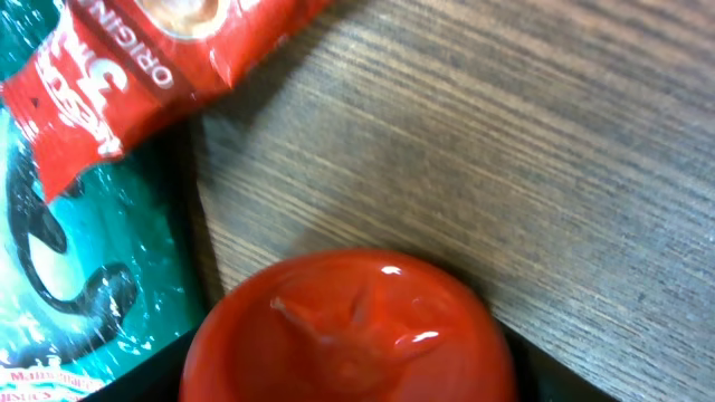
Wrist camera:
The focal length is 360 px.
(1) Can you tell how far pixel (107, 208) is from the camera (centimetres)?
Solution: 9.7
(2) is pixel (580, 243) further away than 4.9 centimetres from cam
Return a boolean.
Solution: true
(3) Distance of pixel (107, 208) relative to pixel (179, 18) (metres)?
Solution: 0.056
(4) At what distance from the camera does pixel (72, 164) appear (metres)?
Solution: 0.077
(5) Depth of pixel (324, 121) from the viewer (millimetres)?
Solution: 89
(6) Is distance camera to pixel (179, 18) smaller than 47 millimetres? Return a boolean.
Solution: false
